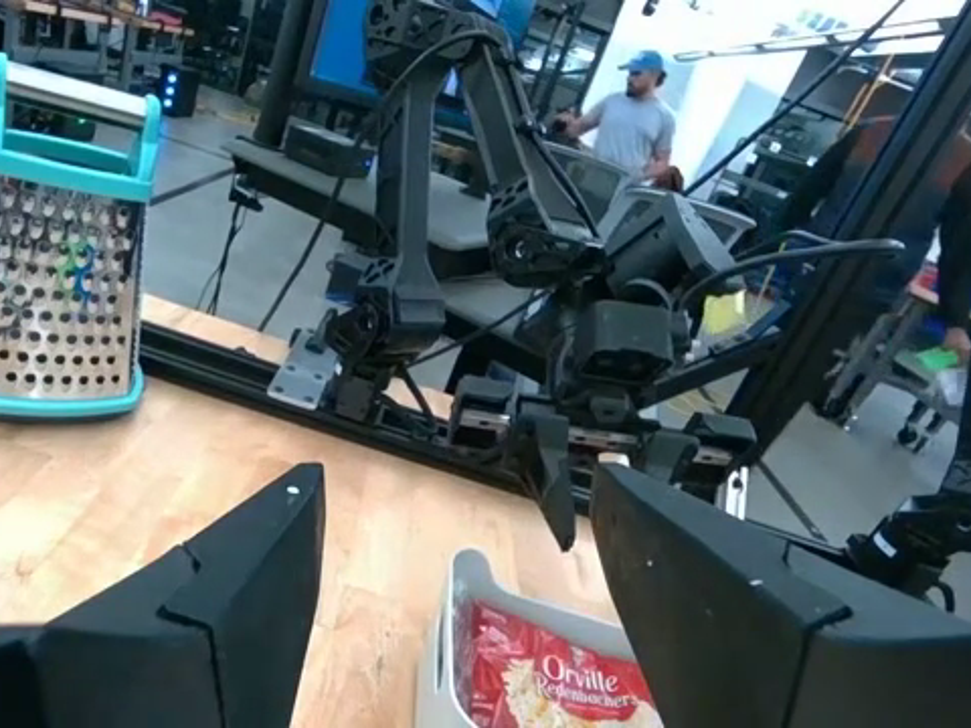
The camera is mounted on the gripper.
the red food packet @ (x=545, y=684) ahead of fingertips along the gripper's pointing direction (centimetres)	20.3
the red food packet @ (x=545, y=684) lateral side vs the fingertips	right
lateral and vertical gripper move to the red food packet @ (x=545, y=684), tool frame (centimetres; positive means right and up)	[7.7, -25.0]
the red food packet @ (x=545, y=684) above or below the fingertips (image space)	below
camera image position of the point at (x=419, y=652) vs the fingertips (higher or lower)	lower
